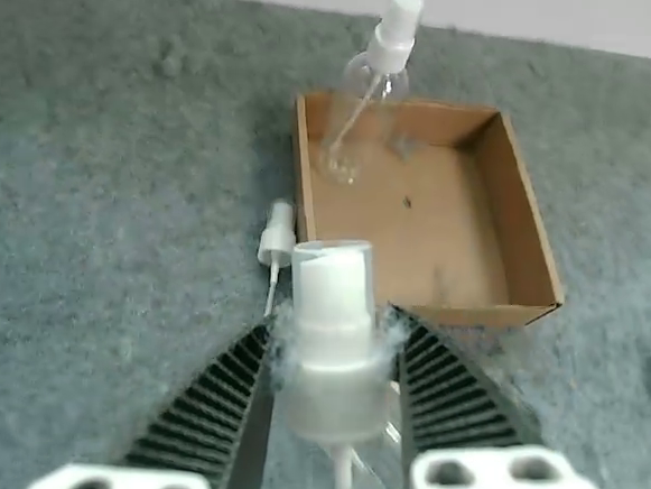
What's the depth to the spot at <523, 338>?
Roughly 12.9 in.
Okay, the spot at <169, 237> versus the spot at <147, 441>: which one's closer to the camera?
The spot at <147, 441>.
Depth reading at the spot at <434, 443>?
Roughly 3.5 in.
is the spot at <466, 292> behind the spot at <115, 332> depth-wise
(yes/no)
Yes.
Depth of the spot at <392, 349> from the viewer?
Roughly 4.6 in.
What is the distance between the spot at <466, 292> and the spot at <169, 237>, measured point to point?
Roughly 7.6 in.
